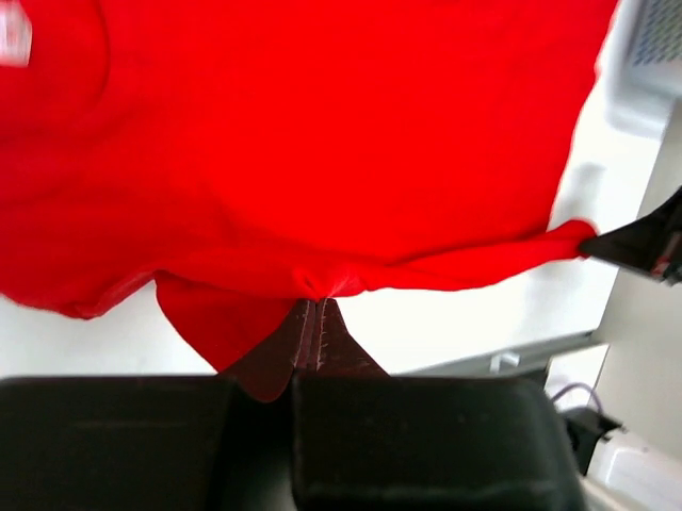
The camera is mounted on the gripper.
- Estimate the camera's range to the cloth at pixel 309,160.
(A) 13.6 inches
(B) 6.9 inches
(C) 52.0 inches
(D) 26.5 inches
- A
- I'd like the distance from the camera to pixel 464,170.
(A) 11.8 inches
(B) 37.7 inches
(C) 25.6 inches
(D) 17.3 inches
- D
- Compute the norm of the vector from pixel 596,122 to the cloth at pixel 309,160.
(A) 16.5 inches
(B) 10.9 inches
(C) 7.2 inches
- A
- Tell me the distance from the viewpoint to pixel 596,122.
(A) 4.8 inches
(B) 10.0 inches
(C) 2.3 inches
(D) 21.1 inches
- D
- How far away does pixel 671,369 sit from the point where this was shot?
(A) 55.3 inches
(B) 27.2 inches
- B
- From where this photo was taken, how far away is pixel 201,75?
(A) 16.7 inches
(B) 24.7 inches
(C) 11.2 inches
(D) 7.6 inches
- C
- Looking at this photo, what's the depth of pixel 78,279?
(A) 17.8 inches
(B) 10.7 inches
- B
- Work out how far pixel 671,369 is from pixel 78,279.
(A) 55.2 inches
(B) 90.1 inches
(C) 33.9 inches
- C
